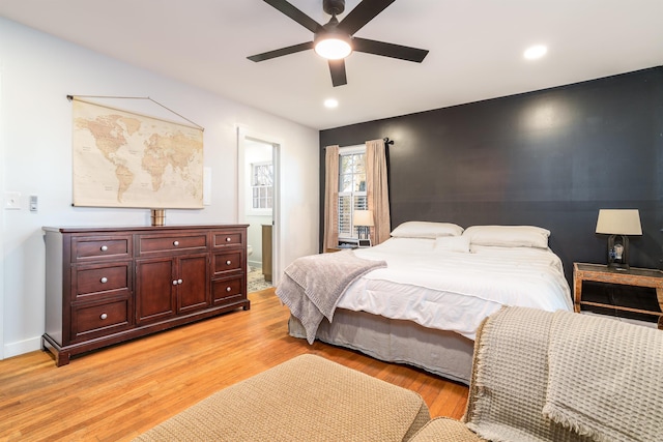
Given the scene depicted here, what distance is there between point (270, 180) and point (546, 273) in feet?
15.9

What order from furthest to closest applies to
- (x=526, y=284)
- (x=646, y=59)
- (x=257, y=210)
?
(x=257, y=210), (x=646, y=59), (x=526, y=284)

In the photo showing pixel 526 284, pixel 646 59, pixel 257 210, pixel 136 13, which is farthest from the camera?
pixel 257 210

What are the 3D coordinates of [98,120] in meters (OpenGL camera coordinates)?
(-2.07, 0.89, -2.76)

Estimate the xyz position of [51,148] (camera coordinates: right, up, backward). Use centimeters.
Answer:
(-227, 59, -252)

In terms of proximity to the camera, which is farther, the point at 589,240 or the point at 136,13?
the point at 589,240

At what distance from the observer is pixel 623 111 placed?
3127mm

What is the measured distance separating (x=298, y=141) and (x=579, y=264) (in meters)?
3.94

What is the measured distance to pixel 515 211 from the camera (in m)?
3.70

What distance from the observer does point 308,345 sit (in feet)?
8.61

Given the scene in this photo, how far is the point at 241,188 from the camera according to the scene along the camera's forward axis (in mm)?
3953

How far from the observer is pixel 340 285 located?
7.84 feet

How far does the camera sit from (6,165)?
2.32 meters

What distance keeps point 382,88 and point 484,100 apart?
137cm

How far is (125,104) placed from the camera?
2.94m

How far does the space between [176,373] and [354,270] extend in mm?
1439

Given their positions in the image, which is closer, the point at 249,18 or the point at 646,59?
the point at 249,18

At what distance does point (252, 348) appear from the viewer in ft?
8.35

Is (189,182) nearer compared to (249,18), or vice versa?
(249,18)

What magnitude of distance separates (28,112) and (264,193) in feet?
12.5

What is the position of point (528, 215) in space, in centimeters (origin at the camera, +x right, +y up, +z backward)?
(230, 6, -362)

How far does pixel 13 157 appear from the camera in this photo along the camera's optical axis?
235 cm

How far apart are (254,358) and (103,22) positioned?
2.78 meters
